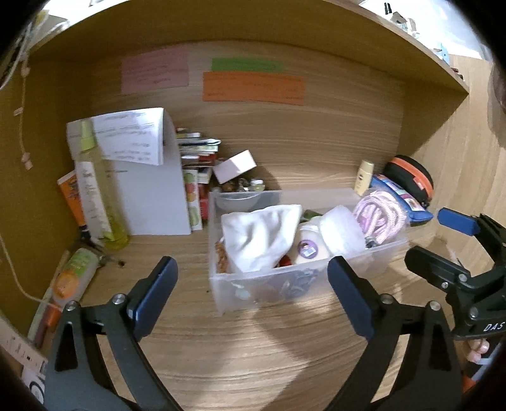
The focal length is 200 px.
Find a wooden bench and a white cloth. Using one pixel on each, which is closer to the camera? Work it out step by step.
Wooden bench: at (253, 357), depth ≈ 15.2 cm
White cloth: at (259, 237), depth ≈ 19.7 cm
Compare the depths: 15.2 < 19.7
Closer: wooden bench
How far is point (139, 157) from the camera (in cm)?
20.7
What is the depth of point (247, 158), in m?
0.331
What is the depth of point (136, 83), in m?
0.279
